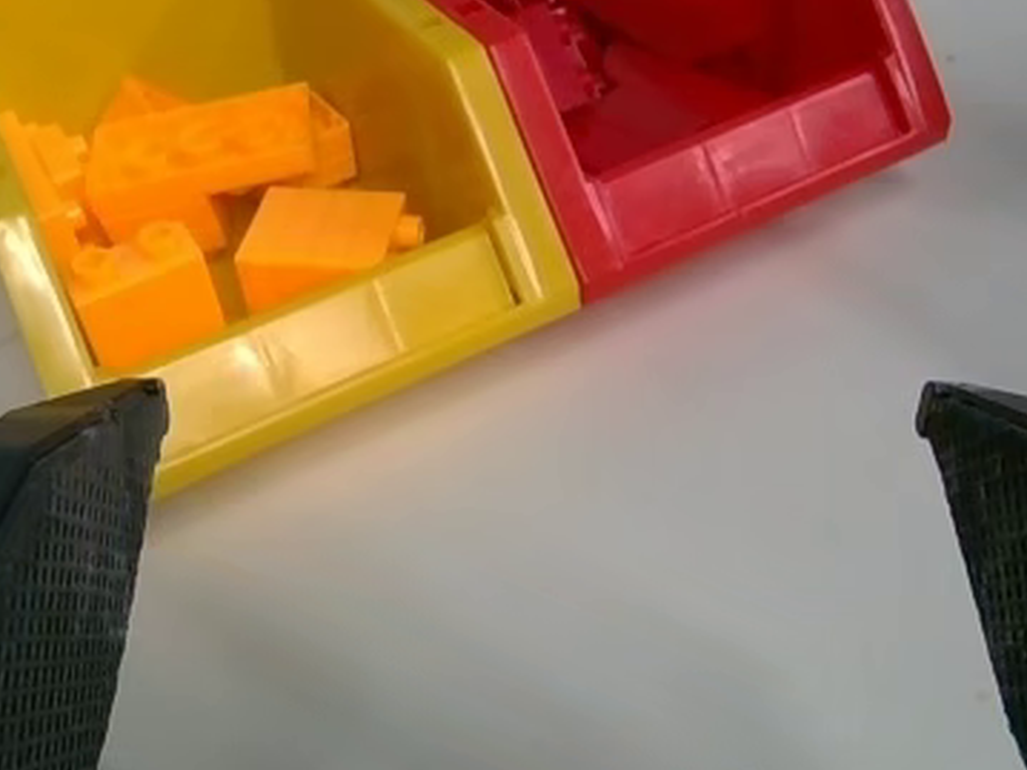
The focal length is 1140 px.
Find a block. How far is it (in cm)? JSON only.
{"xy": [316, 236], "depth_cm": 27.9}
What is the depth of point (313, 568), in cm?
24.2
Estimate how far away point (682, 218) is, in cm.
28.1
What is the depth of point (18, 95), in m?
0.34
